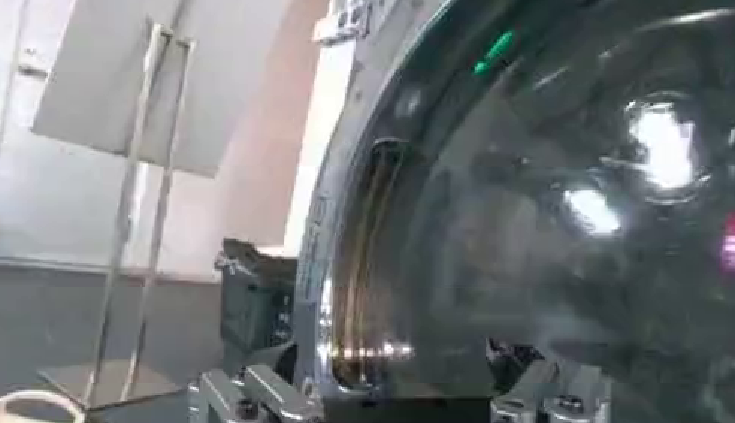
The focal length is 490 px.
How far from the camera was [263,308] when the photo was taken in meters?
1.735

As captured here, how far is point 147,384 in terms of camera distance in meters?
1.436

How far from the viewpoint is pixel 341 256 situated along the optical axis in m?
0.382

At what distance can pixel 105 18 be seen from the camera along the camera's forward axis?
1.318 metres

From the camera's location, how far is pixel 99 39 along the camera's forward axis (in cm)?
132.2

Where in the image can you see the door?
(605, 178)

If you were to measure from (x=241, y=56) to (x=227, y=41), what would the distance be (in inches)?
3.43

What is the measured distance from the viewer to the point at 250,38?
1.767 meters

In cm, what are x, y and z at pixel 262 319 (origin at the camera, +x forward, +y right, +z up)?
(173.5, -37.8, -38.7)

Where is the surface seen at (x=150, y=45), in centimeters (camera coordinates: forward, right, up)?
(144.9, -63.8, 48.5)

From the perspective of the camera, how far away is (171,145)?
1.615 meters

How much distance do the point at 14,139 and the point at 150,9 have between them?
2.033 meters

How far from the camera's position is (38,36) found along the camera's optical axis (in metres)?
2.923
